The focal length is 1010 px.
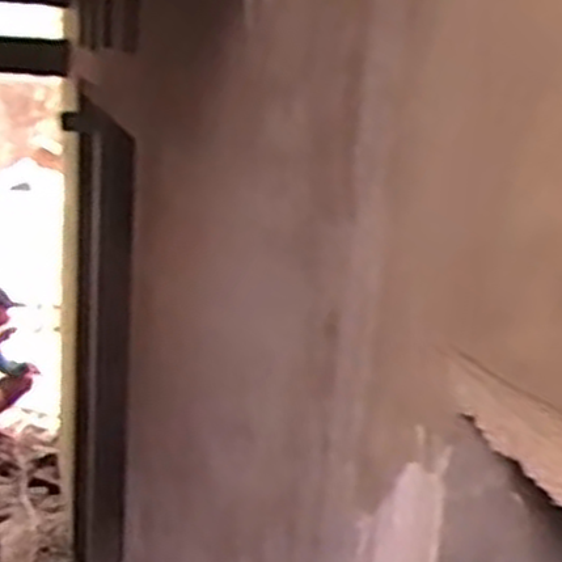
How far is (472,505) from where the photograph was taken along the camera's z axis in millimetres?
638

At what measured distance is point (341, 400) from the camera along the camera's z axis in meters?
0.839

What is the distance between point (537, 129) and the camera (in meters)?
0.543

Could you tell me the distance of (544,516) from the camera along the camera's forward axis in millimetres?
656

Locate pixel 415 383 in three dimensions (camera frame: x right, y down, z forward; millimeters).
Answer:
(94, 72, 701)

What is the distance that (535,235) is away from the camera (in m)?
0.544

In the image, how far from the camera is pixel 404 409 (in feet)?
2.313

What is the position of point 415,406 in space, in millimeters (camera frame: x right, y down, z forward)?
(92, 86, 685)

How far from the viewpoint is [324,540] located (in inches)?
34.29

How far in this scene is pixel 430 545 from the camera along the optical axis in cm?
64.6

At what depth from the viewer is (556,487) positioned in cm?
51.0
